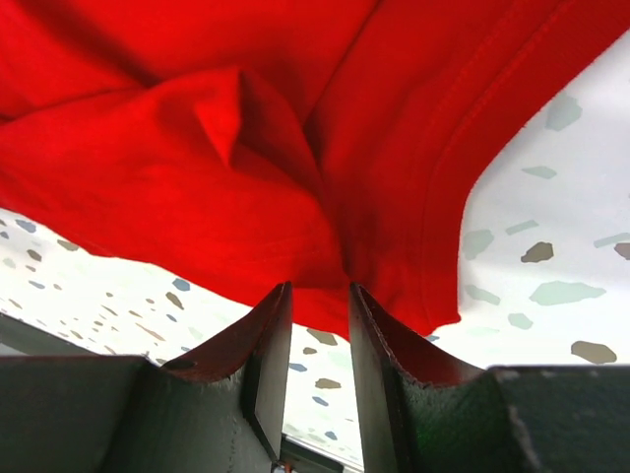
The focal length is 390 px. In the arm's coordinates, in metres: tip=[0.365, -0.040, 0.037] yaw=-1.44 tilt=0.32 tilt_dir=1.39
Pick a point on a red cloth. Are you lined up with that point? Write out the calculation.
Red cloth: pixel (241, 145)
Going straight down, the gripper lands at: (326, 270)
Offset right in the picture ~ -0.026 m
Offset up in the picture ~ 0.055 m
Picture right, in the arm's axes = (cos(yaw), sin(yaw)) = (cos(-1.44), sin(-1.44)) = (0.130, -0.991)
Picture up, in the arm's axes = (-sin(yaw), cos(yaw)) = (0.991, 0.130)
Move = offset right * picture right + offset up * picture up = -0.026 * (0.130, -0.991) + 0.055 * (0.991, 0.130) = (0.051, 0.033) m
New position = tip + move = (0.365, -0.040) + (0.051, 0.033) = (0.416, -0.007) m
Distance to move = sqrt(0.051**2 + 0.033**2) = 0.061 m
Lined up (within 0.02 m)? 0.061 >= 0.02, so no
